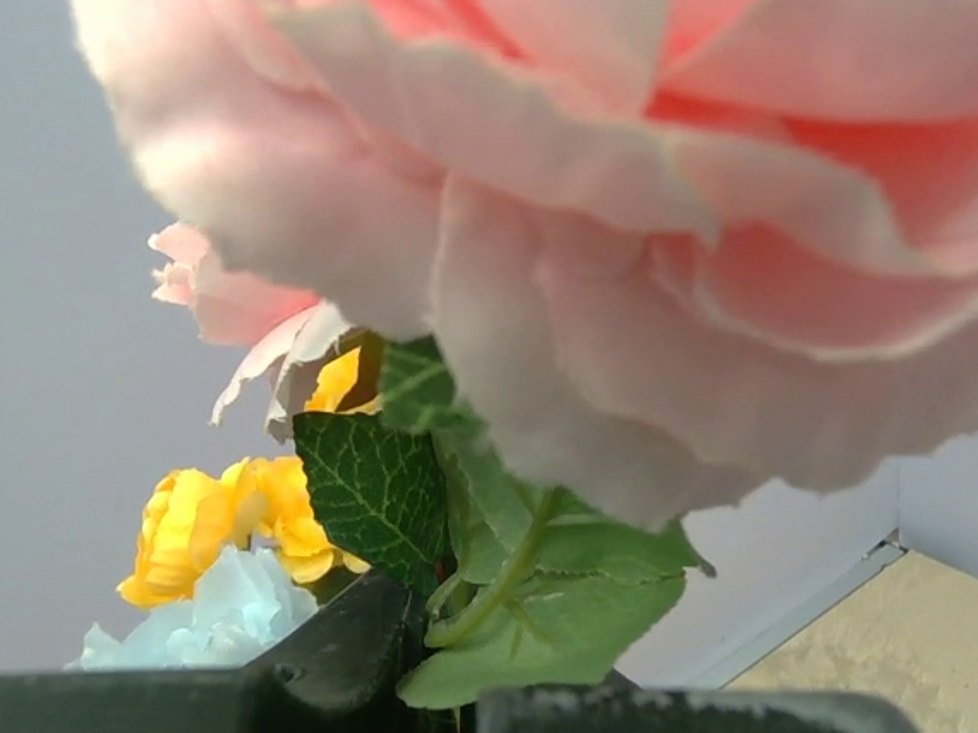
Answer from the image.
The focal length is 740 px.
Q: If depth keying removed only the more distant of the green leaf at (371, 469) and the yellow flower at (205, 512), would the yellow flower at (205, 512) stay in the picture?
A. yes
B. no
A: B. no
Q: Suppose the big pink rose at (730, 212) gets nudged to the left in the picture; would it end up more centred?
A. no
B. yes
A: B. yes
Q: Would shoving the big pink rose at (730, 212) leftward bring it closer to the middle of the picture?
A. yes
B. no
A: A. yes
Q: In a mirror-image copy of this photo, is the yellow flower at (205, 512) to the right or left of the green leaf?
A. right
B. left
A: A. right
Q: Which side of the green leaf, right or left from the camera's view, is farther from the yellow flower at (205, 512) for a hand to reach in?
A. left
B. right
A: B. right
